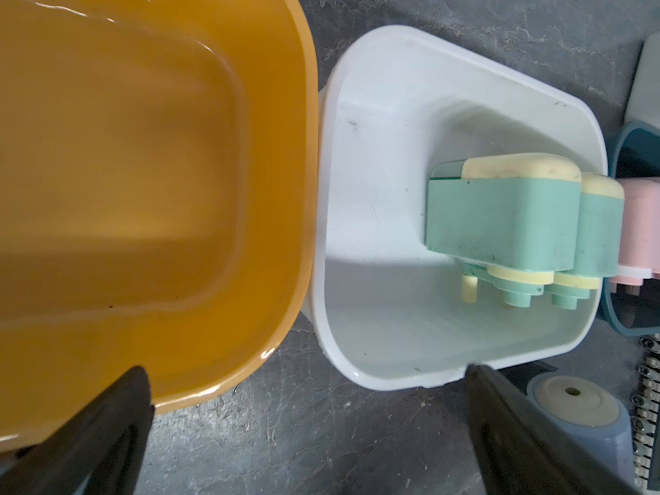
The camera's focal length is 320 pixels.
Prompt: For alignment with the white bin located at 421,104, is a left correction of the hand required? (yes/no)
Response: No.

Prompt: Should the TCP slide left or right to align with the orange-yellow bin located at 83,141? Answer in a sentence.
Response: In the photo, the orange-yellow bin located at 83,141 is found to the left of the gripper.

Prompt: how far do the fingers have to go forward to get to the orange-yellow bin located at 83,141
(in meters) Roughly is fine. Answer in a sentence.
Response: The orange-yellow bin located at 83,141 lies ahead of the gripper tips, along the gripper axis, by 0.08 meters.

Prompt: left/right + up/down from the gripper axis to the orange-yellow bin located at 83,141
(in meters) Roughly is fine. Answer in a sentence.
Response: The sideways and vertical offset from the gripper's axis to the orange-yellow bin located at 83,141 is 0.10 meters left and 0.05 meters up.

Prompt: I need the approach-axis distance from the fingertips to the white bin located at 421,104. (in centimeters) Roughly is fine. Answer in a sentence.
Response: The axial distance from the jaws to the white bin located at 421,104 is 16 centimeters.

